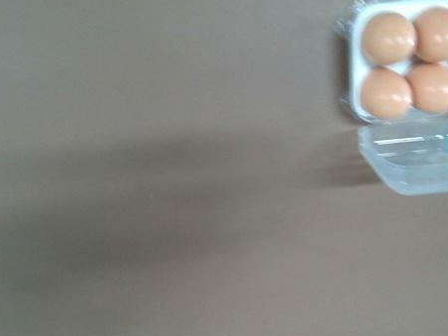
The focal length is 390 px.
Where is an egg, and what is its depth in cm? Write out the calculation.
Location: (389, 38)
Edges: (362, 38), (415, 38)
Apparent size = 415 − 362 = 53 px
Real size ≈ 4.4 cm
Distance = focal length × real size / apparent size = 390 × 4.4 / 53 = 32.4 cm
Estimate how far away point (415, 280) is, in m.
0.468
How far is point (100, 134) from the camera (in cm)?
38.7
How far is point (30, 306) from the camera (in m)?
0.465
